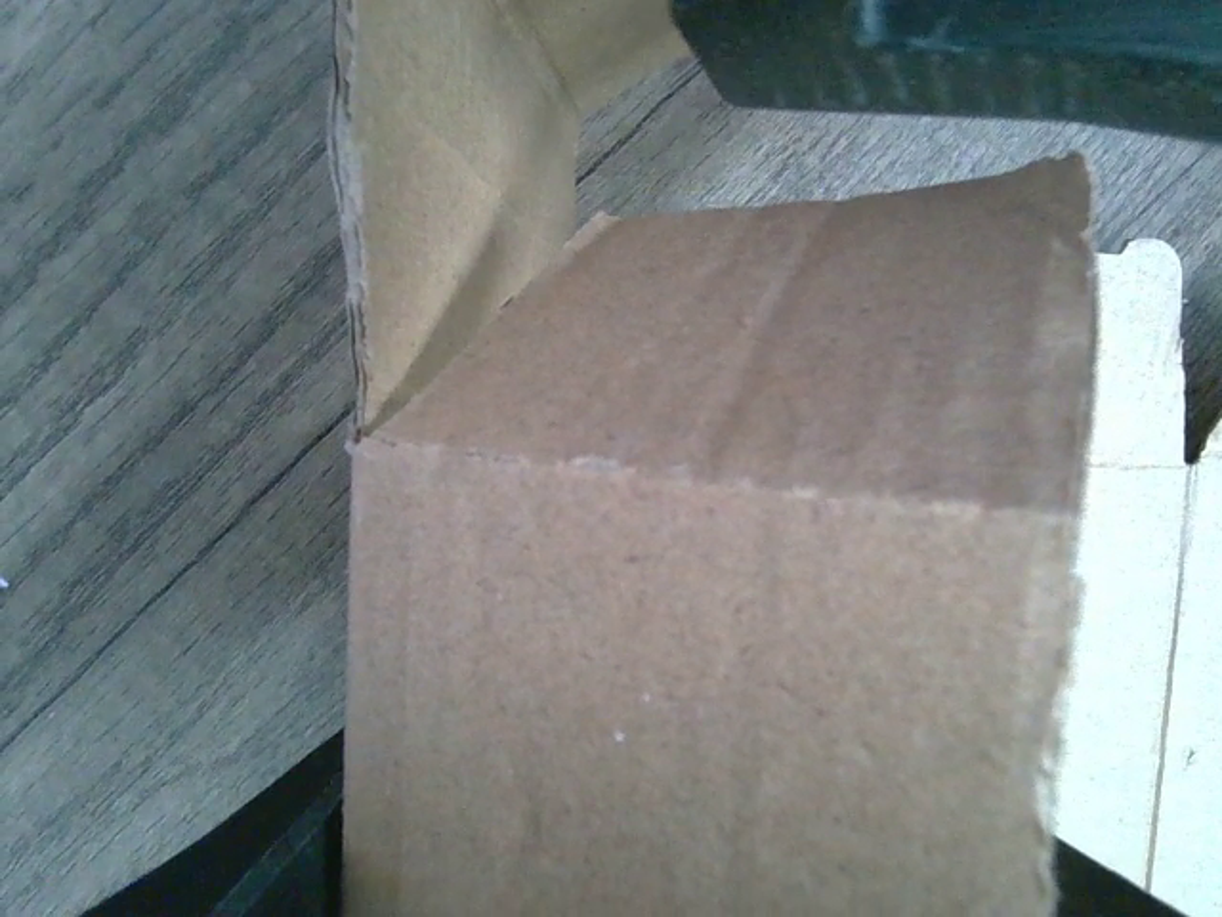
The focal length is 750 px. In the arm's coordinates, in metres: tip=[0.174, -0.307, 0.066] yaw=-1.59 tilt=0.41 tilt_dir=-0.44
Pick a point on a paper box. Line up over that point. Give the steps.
Paper box: at (715, 593)
Spot straight below the gripper: (572, 620)
Error right in the picture ≈ -0.003 m
Error up in the picture ≈ 0.029 m
Picture right, in the arm's axes = (cos(yaw), sin(yaw)) = (cos(-1.59), sin(-1.59)) = (-0.019, -1.000)
Picture up, in the arm's axes = (-sin(yaw), cos(yaw)) = (1.000, -0.019)
Move = error right × picture right + error up × picture up = -0.003 × (-0.019, -1.000) + 0.029 × (1.000, -0.019) = (0.029, 0.002) m
Goal = tip + move = (0.174, -0.307) + (0.029, 0.002) = (0.203, -0.305) m
Distance to move = √(0.029² + 0.002²) = 0.029 m
Lined up before moving (within 0.02 m)? 0.029 ≥ 0.02, so no
